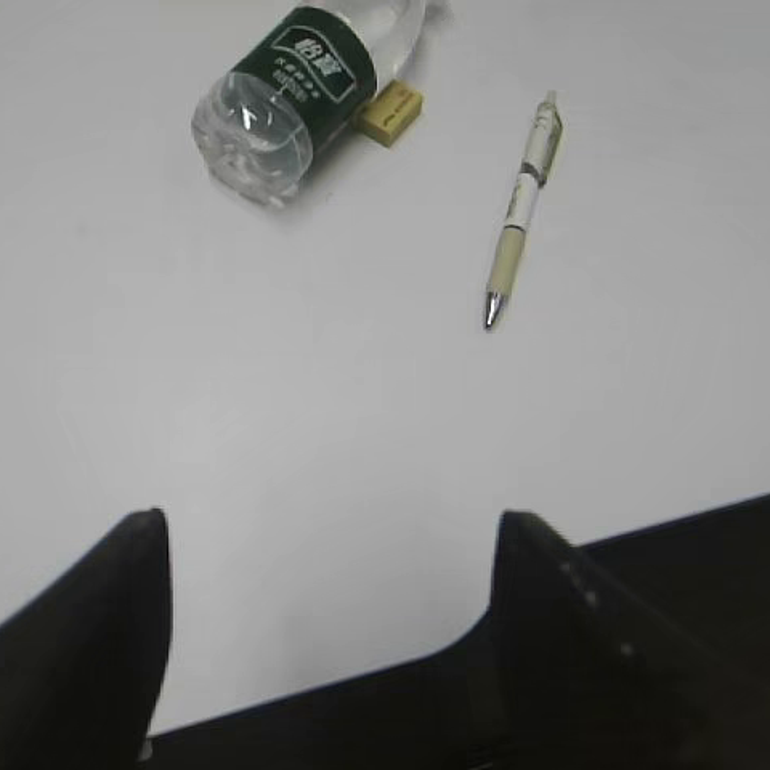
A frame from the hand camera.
Question: Tell me how long the yellow eraser is, end to end. Round it. Say it as you would aloud.
Answer: Three centimetres

Question: Tell me the distance between the bottle @ (278,108) and the yellow eraser @ (397,108). Round it. Say it as you would aloud.
Answer: Eight centimetres

Question: So how far away from us is the yellow eraser in this picture? Round it. Say it as you would aloud.
Answer: Forty-one centimetres

Question: Could you tell me the width of the yellow eraser? Round it. Say it as you would aloud.
Answer: Two centimetres

Question: Distance of the bottle from the lens? Round it. Say it as you would aloud.
Answer: Thirty-six centimetres

Question: distance from camera to the pen? Round it. Say it as you would aloud.
Answer: Forty-one centimetres

